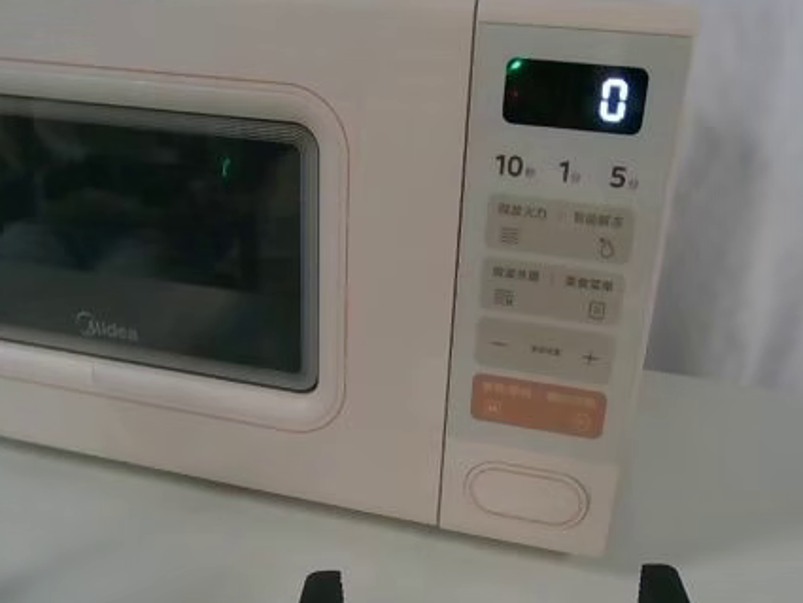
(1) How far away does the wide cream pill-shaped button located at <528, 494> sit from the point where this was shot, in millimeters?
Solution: Roughly 346 millimeters from the viewpoint.
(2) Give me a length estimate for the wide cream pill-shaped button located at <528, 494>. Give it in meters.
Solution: close to 0.058 meters
